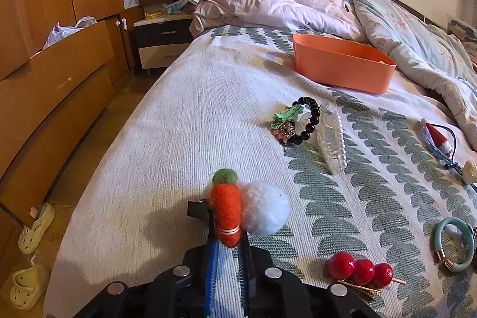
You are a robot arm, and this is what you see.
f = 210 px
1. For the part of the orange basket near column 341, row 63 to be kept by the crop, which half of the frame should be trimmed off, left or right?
Left
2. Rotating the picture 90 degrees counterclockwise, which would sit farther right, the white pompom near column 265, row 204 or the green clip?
The white pompom
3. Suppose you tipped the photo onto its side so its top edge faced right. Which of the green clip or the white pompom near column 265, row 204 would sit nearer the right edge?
The green clip
